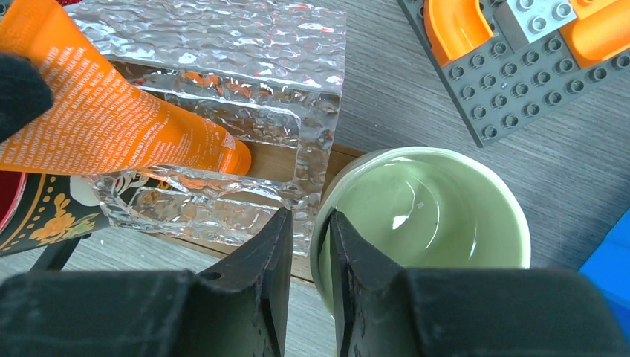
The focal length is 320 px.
> How far is the tube near <110, 129> from the end effector fingertips?
a: 14.8 cm
b: 8.6 cm
b: 8.6 cm
> does the gripper's pointing line pass within 4 cm of the green mug near <427, 204>
a: Yes
b: No
b: No
> how much further forward from fingertips to the green mug near <427, 204>
a: 3.1 cm
b: 10.0 cm
c: 6.7 cm
d: 4.5 cm
a: 3.1 cm
